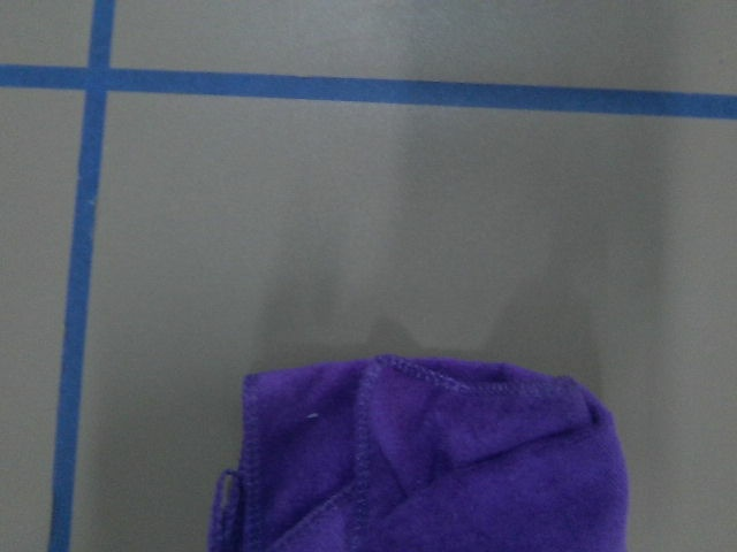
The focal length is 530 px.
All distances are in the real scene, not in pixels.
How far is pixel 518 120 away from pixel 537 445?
0.423ft

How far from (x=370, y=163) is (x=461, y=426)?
11.2cm

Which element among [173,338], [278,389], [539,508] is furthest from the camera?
[173,338]

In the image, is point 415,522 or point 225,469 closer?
point 415,522

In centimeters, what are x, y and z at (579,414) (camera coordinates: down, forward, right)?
(4.9, 18.7, 7.4)

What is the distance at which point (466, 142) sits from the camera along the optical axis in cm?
22.2

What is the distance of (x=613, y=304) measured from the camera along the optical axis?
0.718 ft

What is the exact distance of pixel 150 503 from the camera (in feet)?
0.75

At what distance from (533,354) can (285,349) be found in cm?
10.4

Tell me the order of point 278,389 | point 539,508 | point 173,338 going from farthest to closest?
point 173,338
point 278,389
point 539,508

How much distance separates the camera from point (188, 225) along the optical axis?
22.9 centimetres

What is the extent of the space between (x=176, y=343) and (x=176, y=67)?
119mm

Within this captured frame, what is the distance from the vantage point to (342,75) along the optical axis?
225 mm

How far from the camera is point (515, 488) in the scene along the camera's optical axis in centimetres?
18.9

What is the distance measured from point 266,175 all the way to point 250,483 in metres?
0.13

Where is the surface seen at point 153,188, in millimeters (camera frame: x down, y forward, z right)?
(-37, 230, -93)

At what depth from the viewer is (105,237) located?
0.23 meters

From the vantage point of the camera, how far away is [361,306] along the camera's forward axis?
225 mm

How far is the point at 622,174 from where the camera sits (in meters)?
0.22

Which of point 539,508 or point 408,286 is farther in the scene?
point 408,286

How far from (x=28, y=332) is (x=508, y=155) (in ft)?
0.72

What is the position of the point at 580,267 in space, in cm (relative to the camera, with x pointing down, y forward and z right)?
(-0.3, 22.0, 8.7)

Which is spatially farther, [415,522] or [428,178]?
[428,178]
